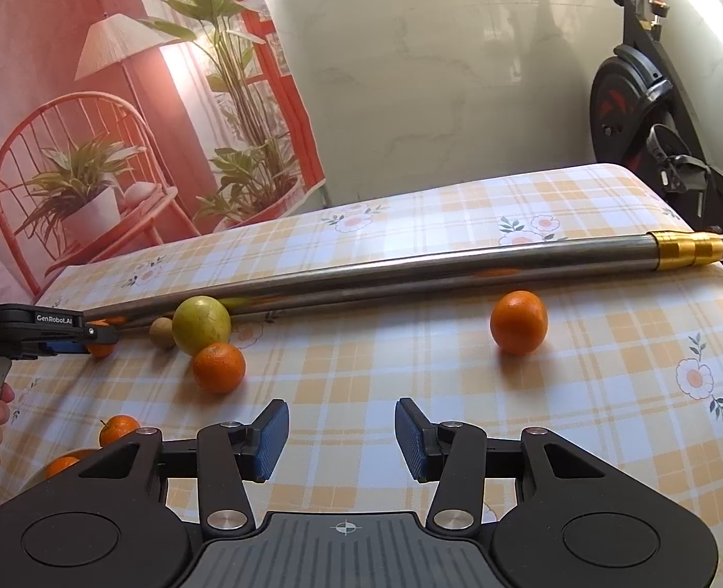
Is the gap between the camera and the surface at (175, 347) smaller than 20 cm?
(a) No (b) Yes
(a) No
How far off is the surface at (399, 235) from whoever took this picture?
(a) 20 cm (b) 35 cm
(b) 35 cm
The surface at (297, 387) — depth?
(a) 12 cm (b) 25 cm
(b) 25 cm
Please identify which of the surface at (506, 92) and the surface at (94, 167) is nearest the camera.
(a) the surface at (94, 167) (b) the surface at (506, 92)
(a) the surface at (94, 167)
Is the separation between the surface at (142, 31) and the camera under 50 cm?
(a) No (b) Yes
(a) No
